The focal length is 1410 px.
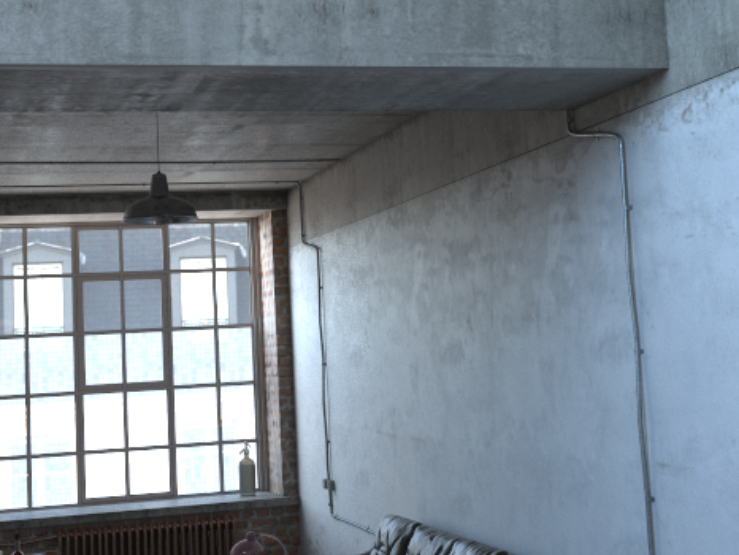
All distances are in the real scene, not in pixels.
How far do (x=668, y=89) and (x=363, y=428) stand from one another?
19.5ft

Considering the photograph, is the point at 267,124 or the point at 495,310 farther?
the point at 267,124

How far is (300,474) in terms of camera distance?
558 inches

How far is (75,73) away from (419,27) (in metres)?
1.48

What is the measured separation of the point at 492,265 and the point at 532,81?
233 centimetres

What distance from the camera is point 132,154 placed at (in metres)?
11.4

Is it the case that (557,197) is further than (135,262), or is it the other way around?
(135,262)

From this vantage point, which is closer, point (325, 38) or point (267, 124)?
point (325, 38)

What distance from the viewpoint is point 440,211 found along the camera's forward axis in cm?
967

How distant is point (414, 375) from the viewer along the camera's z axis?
1038cm

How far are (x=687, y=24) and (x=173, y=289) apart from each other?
9.41 metres

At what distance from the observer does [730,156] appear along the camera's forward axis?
5.92 metres

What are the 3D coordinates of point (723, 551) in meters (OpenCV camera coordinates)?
(1.53, 1.18, 6.15)

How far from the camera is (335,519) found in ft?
42.1

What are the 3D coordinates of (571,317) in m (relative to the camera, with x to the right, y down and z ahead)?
(1.09, 0.22, 7.60)

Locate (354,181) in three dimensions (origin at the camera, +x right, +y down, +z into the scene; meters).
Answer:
(-0.13, -0.81, 11.81)

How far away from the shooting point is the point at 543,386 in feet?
26.3

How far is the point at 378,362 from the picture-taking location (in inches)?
445

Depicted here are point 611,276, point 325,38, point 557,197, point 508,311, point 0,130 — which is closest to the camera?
point 325,38

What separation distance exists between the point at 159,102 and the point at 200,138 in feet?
13.7

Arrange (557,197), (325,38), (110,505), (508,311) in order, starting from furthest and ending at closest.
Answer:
(110,505)
(508,311)
(557,197)
(325,38)

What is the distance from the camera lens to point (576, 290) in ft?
24.7

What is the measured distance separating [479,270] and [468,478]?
1.40m
